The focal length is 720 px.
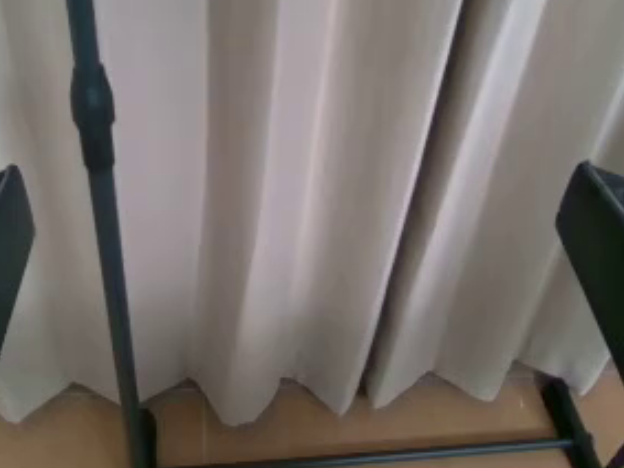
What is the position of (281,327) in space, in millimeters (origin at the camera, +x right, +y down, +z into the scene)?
(-50, 143, 1129)

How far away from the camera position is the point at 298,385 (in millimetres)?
1323

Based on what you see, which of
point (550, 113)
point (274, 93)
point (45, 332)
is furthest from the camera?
point (45, 332)

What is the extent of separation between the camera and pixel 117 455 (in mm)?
1202

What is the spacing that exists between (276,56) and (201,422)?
2.463ft

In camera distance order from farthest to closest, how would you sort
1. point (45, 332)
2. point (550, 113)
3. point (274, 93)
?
point (45, 332)
point (550, 113)
point (274, 93)

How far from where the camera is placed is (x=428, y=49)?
2.515 ft

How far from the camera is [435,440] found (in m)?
1.28

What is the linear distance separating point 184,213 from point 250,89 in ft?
0.82

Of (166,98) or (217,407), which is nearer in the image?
(166,98)

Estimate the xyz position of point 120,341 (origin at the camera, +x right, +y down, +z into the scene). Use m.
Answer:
(-0.205, 0.113, 0.762)

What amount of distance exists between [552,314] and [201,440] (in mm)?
631

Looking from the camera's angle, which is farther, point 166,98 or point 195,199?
point 195,199

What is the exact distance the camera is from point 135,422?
0.88 m

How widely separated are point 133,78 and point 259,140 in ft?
0.50

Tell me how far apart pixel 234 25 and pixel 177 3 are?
64 millimetres

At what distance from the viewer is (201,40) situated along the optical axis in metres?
0.78

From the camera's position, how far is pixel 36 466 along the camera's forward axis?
1.17 metres

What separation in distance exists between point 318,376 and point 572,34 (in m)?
0.67

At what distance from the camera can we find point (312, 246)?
1053mm

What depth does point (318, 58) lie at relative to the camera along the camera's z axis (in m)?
0.82

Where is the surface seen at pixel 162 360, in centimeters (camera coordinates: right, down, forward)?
(-24.7, 20.6, 117.9)
